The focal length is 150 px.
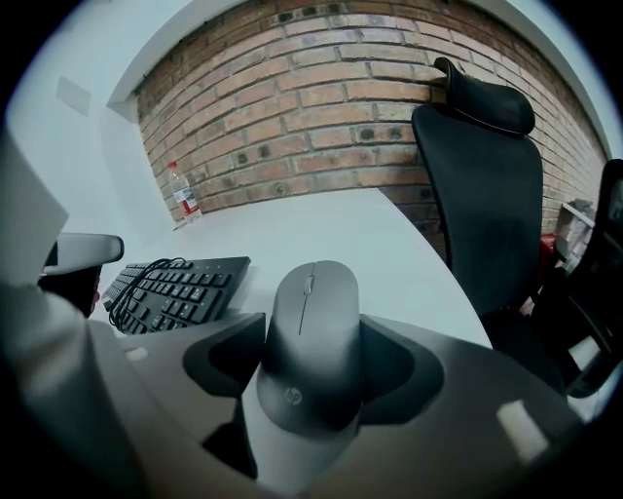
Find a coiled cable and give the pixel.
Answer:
(135, 279)

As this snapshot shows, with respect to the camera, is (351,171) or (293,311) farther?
(351,171)

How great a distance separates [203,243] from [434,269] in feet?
1.320

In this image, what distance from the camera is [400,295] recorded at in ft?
0.379

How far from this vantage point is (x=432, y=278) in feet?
0.396

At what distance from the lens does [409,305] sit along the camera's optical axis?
10.6cm

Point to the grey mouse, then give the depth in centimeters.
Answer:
(310, 321), 7.3 centimeters

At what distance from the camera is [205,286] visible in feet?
0.407

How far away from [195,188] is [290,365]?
2.171 ft

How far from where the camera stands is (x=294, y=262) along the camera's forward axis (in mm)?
181

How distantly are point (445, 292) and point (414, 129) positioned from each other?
0.282 m

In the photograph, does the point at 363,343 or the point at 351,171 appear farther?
the point at 351,171

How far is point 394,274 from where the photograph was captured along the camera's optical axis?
13.6 cm

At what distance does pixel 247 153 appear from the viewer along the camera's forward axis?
382 mm

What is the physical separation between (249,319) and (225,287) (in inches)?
2.60

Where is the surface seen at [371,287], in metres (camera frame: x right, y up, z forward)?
(0.056, -0.038, 0.130)

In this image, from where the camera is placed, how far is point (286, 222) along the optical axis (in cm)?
28.5

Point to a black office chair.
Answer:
(482, 194)

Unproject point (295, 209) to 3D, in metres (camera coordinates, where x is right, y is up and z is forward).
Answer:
(-0.038, 0.090, 0.344)

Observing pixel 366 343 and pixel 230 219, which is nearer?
pixel 366 343
